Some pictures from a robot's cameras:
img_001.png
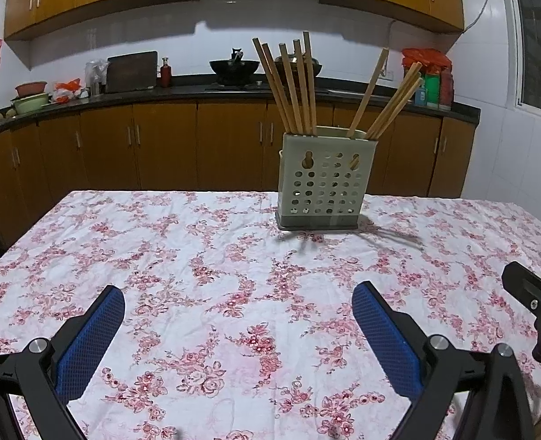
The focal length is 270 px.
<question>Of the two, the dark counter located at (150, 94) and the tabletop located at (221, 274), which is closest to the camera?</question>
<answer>The tabletop.</answer>
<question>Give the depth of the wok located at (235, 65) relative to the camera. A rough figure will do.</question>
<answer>1.4 meters.</answer>
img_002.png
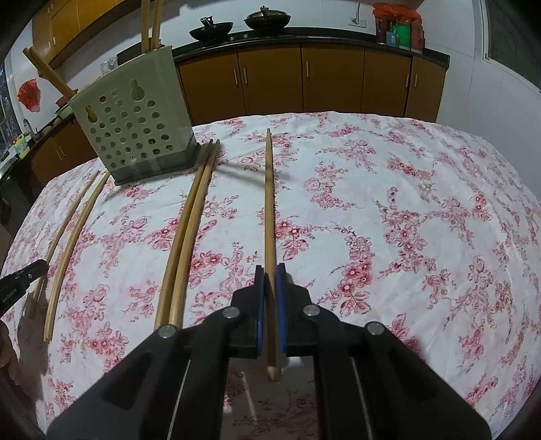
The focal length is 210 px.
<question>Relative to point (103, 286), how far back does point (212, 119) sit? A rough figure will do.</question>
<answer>1.1 meters.</answer>
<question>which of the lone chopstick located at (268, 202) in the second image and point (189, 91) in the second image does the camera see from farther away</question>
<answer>Point (189, 91) in the second image.</answer>
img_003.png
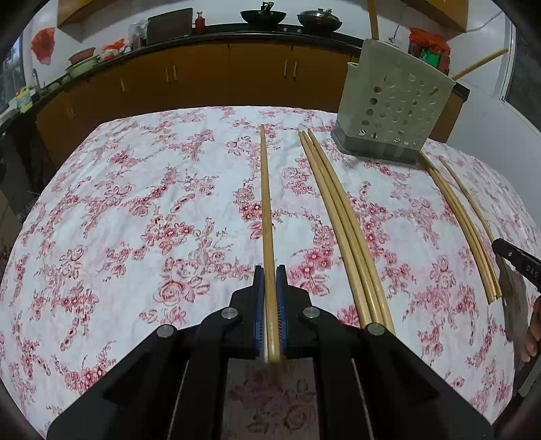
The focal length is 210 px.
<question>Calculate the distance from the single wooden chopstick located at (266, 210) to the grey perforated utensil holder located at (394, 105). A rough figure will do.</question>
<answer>0.2 meters.</answer>
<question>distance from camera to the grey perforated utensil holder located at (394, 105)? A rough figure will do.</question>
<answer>0.2 meters.</answer>
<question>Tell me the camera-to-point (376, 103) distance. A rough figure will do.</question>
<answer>0.2 meters.</answer>
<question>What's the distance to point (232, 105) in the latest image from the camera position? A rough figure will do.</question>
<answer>1.2 meters.</answer>
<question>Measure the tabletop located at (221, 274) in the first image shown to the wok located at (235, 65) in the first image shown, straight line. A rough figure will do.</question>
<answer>1.5 meters.</answer>
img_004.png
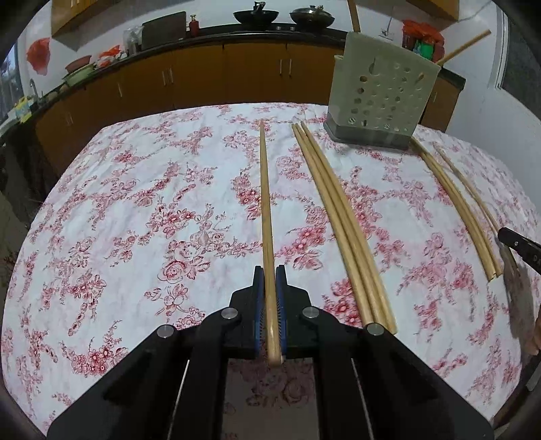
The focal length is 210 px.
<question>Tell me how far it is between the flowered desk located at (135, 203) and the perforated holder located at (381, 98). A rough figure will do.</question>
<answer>0.3 meters.</answer>
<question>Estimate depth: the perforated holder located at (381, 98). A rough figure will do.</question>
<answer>0.2 meters.</answer>
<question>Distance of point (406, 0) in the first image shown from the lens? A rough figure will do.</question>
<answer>1.3 meters.</answer>
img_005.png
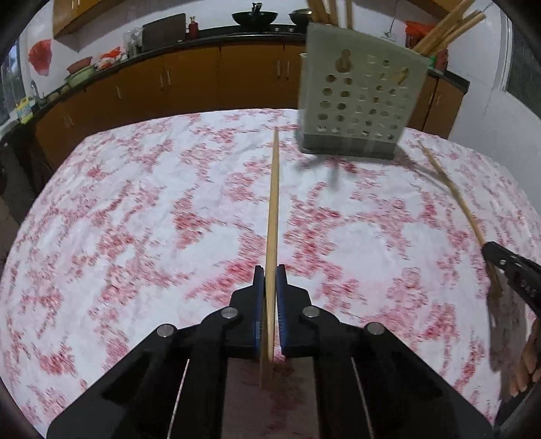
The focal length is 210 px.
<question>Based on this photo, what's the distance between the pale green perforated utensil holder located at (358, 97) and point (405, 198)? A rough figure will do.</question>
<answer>0.1 meters.</answer>
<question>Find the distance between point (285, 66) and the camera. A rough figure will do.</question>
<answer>1.0 meters.</answer>
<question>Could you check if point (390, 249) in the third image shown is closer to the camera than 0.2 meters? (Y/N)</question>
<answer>Y.</answer>
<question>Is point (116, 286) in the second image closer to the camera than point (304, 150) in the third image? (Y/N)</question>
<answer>Y.</answer>
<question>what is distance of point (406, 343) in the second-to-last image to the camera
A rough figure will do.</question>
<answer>0.1 meters.</answer>
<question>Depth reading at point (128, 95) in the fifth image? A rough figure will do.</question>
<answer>1.0 meters.</answer>
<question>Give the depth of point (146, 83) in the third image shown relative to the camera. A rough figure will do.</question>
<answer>1.0 meters.</answer>
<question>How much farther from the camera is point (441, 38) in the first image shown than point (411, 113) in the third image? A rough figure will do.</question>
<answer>1.5 meters.</answer>
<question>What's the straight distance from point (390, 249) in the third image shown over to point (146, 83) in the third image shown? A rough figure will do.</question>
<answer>1.6 meters.</answer>
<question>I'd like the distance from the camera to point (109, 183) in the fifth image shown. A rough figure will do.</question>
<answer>0.2 meters.</answer>
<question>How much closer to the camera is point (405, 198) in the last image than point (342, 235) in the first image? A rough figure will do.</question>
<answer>0.2 meters.</answer>
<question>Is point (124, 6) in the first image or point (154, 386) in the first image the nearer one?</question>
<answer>Point (154, 386) in the first image.</answer>
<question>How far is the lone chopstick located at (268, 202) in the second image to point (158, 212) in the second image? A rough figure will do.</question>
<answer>0.1 meters.</answer>
